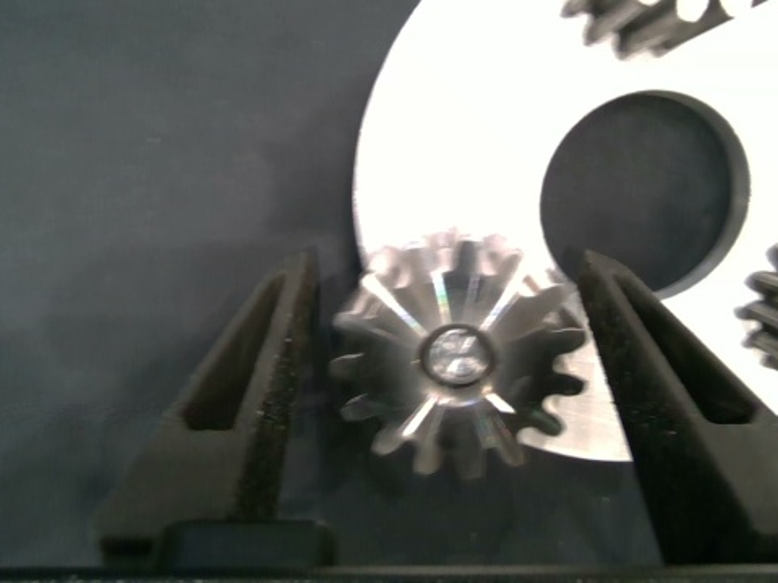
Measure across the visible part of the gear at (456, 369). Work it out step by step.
True size ≈ 4.3 cm
Endpoints: (450, 456), (467, 238)
Size in pixels = √((467 - 450)² + (456 - 238)²) = 219 px
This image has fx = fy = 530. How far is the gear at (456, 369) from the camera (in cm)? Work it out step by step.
Distance from the camera = focal length · true size / size in pixels = 530 · 4.3 / 219 = 10.4 cm
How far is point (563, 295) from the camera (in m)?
0.103
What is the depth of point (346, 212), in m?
0.134
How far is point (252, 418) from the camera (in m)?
0.078
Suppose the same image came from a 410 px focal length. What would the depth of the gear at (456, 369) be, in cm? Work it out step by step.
Distance from the camera = focal length · true size / size in pixels = 410 · 4.3 / 219 = 8.1 cm
